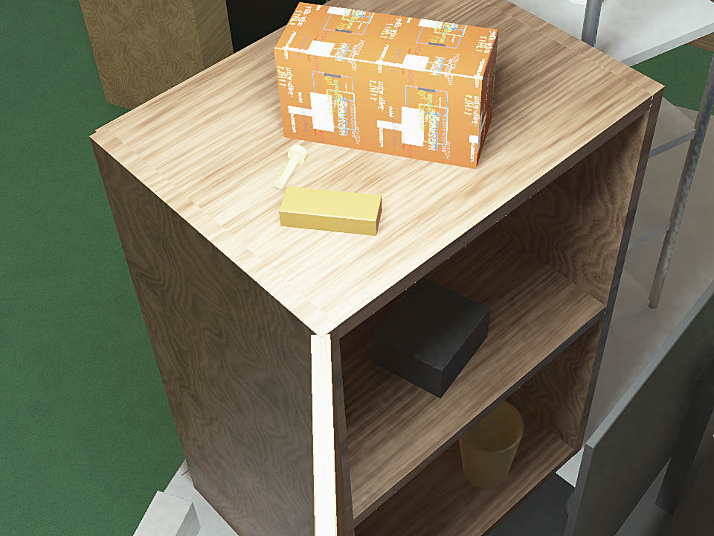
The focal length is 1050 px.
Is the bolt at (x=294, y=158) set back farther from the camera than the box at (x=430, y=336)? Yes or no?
no

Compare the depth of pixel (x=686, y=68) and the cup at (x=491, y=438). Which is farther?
pixel (x=686, y=68)

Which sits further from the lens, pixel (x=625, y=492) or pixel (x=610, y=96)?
Looks like pixel (x=625, y=492).

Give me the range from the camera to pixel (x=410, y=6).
It's roughly 103.6 cm from the lens.

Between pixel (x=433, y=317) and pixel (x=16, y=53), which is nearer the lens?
Pixel (x=433, y=317) is nearer the lens.

